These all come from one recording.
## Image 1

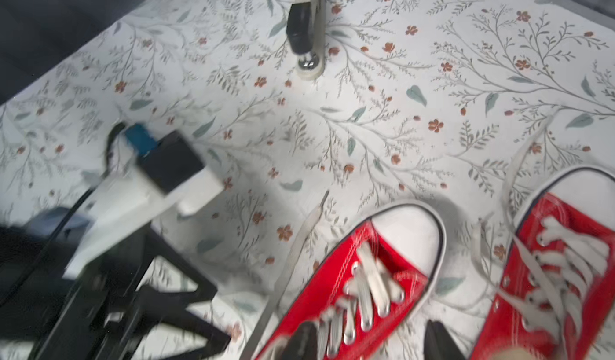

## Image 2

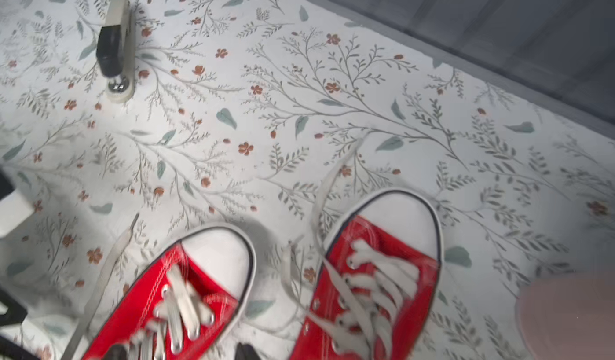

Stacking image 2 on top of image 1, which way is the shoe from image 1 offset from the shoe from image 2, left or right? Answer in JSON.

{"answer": "right"}

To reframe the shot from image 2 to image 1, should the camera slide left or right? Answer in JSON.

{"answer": "left"}

